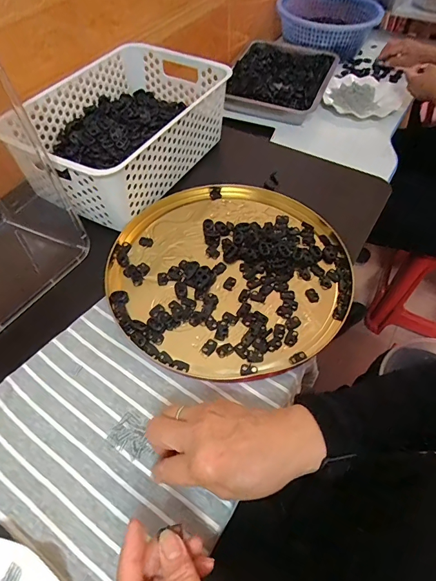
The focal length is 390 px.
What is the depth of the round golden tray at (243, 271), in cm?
48.5
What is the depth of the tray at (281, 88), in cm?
94.8
